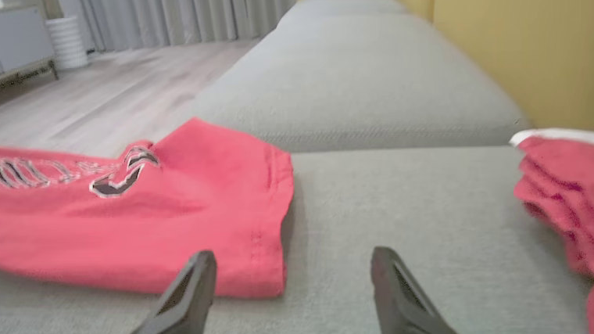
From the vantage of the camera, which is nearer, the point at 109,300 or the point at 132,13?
the point at 109,300

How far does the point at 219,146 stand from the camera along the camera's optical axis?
1.115ft

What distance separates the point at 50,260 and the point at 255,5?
3565mm

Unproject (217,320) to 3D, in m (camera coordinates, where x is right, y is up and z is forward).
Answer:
(-0.040, -0.077, 0.185)

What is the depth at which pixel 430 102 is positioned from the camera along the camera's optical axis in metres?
0.566

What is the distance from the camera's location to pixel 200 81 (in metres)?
2.320

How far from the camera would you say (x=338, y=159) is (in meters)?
0.372

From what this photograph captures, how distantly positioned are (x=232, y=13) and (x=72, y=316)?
363.4 centimetres

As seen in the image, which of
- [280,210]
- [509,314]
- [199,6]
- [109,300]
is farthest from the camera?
[199,6]

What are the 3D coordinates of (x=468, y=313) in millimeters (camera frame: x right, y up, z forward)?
(84, -71, 180)

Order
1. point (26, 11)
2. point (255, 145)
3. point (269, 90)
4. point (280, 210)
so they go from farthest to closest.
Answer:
point (26, 11), point (269, 90), point (255, 145), point (280, 210)

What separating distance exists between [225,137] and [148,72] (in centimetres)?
259.9

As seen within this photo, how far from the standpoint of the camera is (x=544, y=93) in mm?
602

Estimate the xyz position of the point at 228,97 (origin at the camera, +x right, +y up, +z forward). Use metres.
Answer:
(-0.113, 0.113, 0.661)

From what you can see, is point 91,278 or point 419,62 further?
point 419,62

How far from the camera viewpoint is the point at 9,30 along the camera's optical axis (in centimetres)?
238.1

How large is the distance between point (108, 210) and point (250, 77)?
52.0 cm

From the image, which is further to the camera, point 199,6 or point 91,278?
point 199,6

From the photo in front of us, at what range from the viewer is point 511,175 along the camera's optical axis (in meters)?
0.312

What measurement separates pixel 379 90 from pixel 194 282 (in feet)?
1.826

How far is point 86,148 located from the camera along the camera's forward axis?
1529 millimetres

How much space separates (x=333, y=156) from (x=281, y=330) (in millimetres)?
224

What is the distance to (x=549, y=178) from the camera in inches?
8.51
